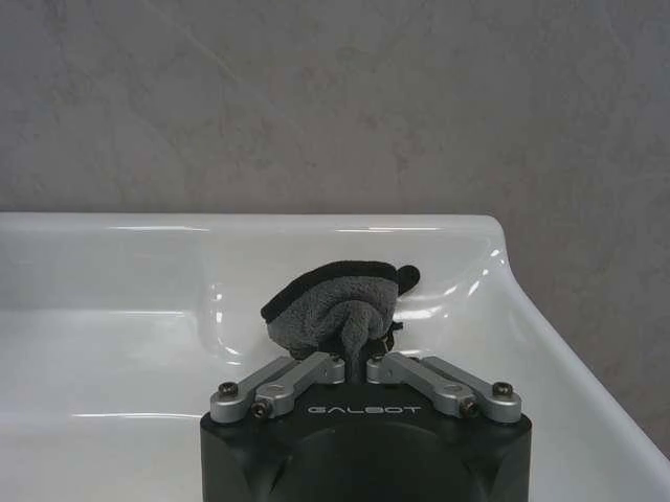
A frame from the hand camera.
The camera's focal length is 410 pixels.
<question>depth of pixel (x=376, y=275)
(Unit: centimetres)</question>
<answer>20.8 cm</answer>
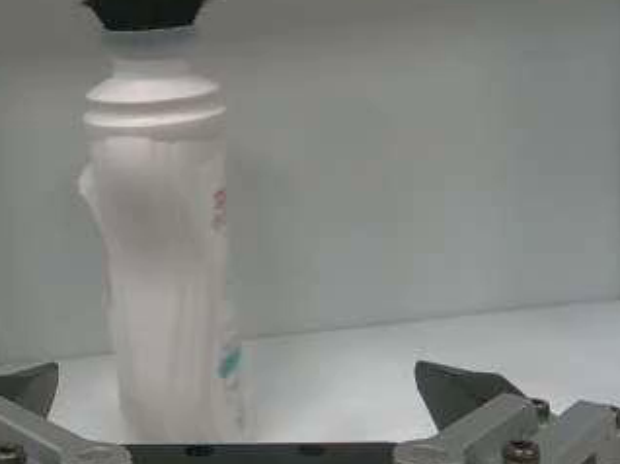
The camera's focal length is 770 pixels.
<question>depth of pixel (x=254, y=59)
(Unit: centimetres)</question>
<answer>29.5 cm</answer>
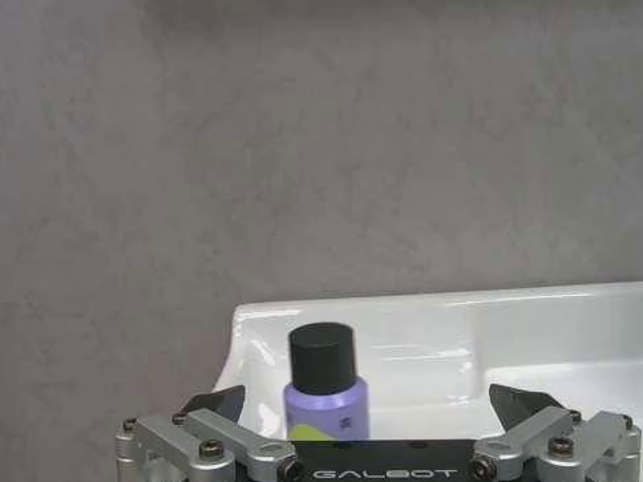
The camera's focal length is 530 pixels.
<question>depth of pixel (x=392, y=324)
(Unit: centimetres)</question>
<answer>46.6 cm</answer>
